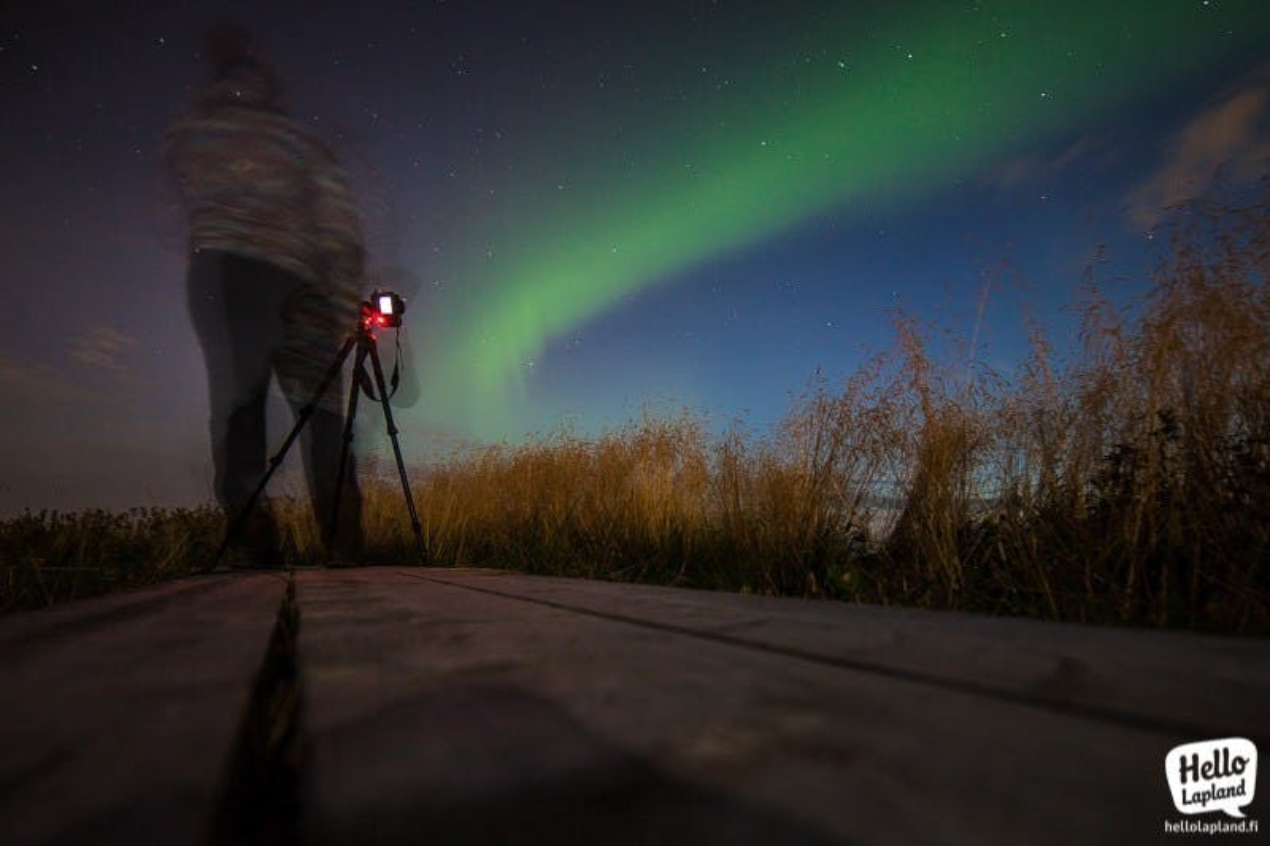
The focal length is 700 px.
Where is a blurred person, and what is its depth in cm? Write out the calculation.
Location: (265, 281)
Edges: (232, 24), (280, 557)
Size in pixels = √((280 - 232)² + (557 - 24)²) = 535 px
Actual size ≈ 167.7 cm
Depth = focal length · actual size / size in pixels = 700 · 167.7 / 535 = 219.4 cm
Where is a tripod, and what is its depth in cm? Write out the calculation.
Location: (356, 391)
Edges: (219, 559), (381, 318)
Size in pixels = √((381 - 219)² + (559 - 318)²) = 290 px
Actual size ≈ 99.0 cm
Depth = focal length · actual size / size in pixels = 700 · 99.0 / 290 = 239.0 cm
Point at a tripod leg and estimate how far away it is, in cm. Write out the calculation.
Location: (286, 443)
Edges: (213, 562), (356, 335)
Size in pixels = √((356 - 213)² + (562 - 335)²) = 268 px
Actual size ≈ 87.8 cm
Depth = focal length · actual size / size in pixels = 700 · 87.8 / 268 = 229.3 cm
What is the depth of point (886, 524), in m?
1.900
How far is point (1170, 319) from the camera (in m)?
1.598
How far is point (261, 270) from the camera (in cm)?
221.7
